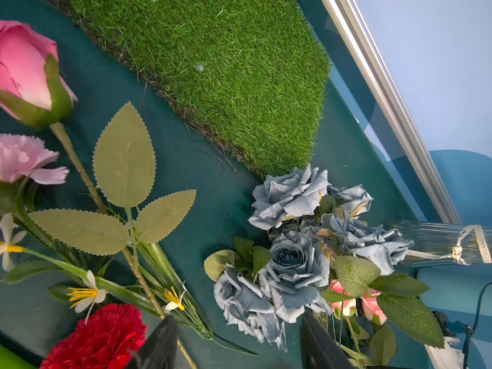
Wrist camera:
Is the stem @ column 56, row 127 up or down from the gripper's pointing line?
Up

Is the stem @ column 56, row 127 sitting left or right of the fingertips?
Left

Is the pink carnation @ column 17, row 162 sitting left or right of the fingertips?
Left

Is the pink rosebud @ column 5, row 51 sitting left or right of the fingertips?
Left

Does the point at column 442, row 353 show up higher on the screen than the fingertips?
No

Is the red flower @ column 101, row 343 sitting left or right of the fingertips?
Left

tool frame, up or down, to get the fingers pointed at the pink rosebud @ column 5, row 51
Up

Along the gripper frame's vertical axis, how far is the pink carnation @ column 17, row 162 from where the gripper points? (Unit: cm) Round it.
Up 5 centimeters

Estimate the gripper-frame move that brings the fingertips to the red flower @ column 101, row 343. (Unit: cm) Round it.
Left 9 centimeters, then down 5 centimeters, then forward 2 centimeters

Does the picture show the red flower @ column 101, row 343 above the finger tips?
No

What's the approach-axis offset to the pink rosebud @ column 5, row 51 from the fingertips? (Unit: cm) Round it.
8 centimeters

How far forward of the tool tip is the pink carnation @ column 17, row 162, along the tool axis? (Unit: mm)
55 millimeters

